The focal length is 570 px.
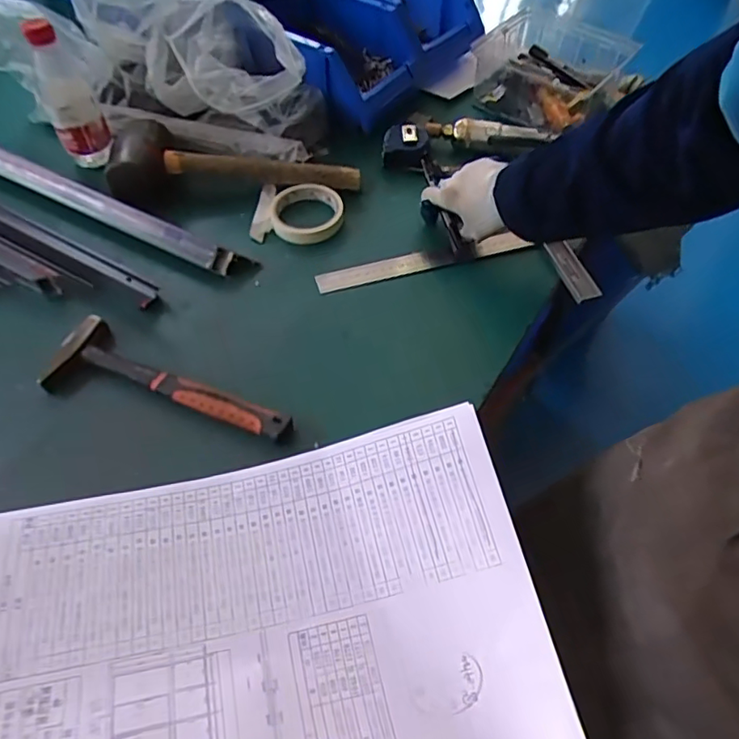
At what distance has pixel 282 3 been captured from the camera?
761 millimetres

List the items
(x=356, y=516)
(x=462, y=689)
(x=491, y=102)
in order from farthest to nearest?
(x=491, y=102)
(x=356, y=516)
(x=462, y=689)

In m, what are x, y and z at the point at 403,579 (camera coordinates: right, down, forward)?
(0.018, 0.115, 0.313)

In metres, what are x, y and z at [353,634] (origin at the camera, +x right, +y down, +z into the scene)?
(-0.008, 0.140, 0.301)

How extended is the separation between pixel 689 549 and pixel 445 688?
0.794 ft

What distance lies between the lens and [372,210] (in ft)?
2.40

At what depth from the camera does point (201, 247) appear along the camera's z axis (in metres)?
0.65

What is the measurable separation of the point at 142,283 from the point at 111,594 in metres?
0.41

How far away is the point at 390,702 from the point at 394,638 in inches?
1.15

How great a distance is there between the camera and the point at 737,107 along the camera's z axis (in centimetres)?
33.1

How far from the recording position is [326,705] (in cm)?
27.9

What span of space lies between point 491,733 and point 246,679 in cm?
12.2

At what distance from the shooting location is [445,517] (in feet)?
1.04

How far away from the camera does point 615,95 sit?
86.0 centimetres

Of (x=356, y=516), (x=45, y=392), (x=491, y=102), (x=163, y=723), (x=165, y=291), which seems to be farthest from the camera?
(x=491, y=102)

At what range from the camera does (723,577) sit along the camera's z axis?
39.0cm

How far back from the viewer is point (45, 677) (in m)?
0.27

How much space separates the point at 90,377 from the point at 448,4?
0.81 metres

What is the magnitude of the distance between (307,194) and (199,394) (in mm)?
317

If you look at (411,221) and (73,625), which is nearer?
(73,625)

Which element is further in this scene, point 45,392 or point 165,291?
point 165,291

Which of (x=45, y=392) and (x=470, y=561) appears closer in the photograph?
(x=470, y=561)

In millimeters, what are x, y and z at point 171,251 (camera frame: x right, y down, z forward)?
(-224, -134, 649)
